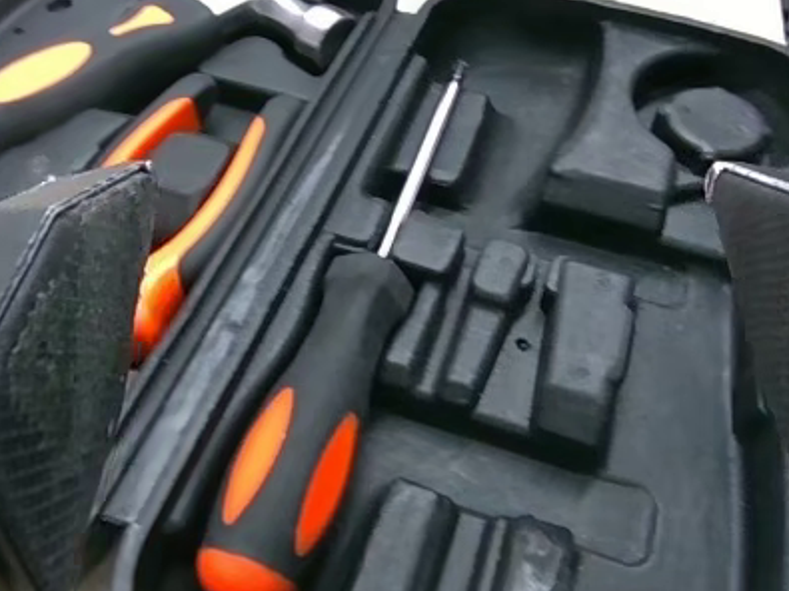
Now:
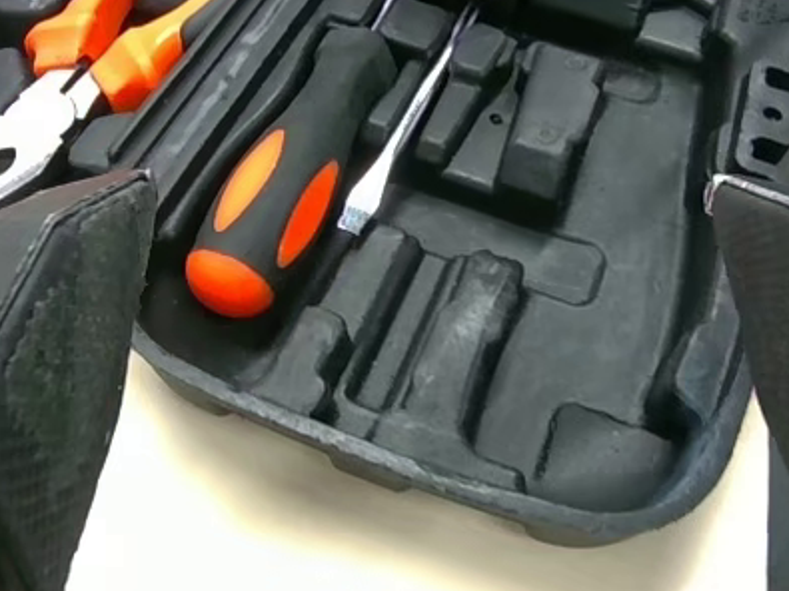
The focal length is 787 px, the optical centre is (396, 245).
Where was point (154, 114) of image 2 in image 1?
[155, 380]
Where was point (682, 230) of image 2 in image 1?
[735, 465]
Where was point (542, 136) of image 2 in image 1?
[577, 374]
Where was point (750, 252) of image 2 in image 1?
on the gripper
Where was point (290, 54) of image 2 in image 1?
[296, 289]
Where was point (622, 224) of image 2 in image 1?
[670, 458]
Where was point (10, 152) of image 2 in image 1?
out of view
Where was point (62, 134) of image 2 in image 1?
hidden
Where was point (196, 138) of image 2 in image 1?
[197, 410]
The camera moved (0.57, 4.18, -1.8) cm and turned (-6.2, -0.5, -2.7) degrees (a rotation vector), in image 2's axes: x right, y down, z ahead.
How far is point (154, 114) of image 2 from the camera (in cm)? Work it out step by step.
Match in image 1: (155, 380)
Lens distortion: small
Corrected for the turn = (155, 380) rotated by (6.2, 0.5, 2.7) degrees = (161, 282)
Parallax in y = 282 - 114 = 168 px
Pixels from centre = 282 - 245 = 37 px
Depth = (focal length × move down - pixels from centre × move ahead) / parallax = (787 × 4.18 - 37 × (-1.8)) / 168 = (3289.66 - (-66.6)) / 168 = 3356.26 / 168 = 20.0 cm
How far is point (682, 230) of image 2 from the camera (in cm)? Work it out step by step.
Match in image 1: (735, 465)
Lens distortion: small
Corrected for the turn = (735, 465) rotated by (6.2, 0.5, 2.7) degrees = (726, 392)
Parallax in y = 392 - 230 = 162 px
Pixels from centre = 392 - 245 = 147 px
Depth = (focal length × move down - pixels from centre × move ahead) / parallax = (787 × 4.18 - 147 × (-1.8)) / 162 = (3289.66 - (-264.6)) / 162 = 3554.26 / 162 = 21.9 cm
